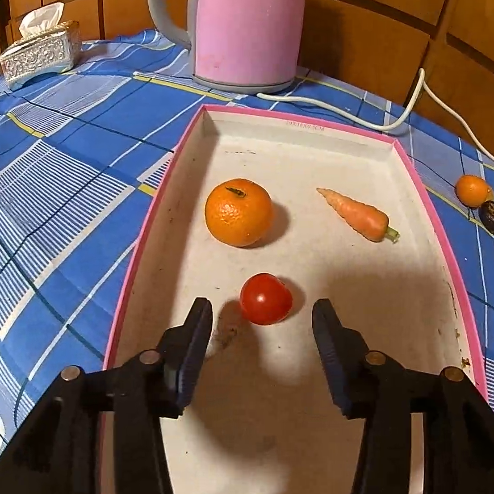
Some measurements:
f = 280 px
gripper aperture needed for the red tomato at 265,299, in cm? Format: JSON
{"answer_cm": 2.7}
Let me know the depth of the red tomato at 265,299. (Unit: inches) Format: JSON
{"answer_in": 5.0}
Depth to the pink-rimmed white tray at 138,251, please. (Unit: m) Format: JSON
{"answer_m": 0.125}
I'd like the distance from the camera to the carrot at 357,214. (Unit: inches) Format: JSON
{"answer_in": 7.2}
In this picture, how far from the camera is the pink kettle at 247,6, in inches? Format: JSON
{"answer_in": 8.7}
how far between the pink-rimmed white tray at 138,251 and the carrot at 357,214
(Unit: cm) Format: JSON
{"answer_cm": 14.1}
